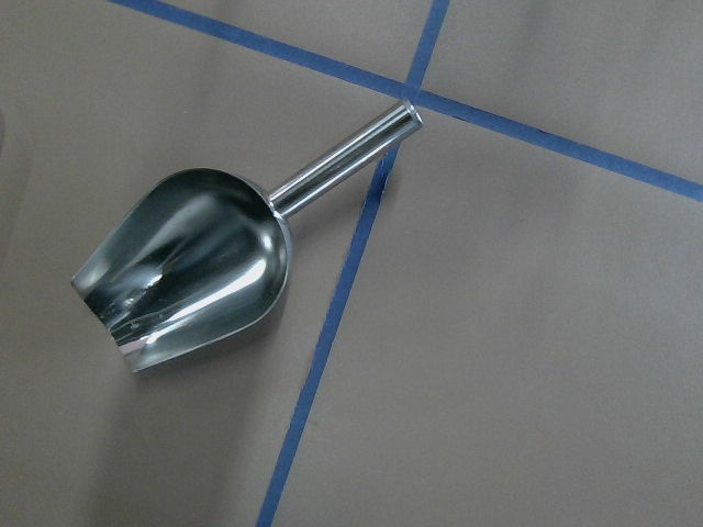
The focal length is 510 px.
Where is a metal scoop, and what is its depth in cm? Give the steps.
Position in the image: (191, 269)
Edges: (106, 324), (412, 107)
Size in pixels = sqrt((412 - 106)^2 + (324 - 107)^2) = 375 px
Physical size: about 22.6 cm
Distance from the camera = focal length * physical size / size in pixels = 510 * 22.6 / 375 = 30.7 cm
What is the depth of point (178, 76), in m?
0.32
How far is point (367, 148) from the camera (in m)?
0.28
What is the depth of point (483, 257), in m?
0.33
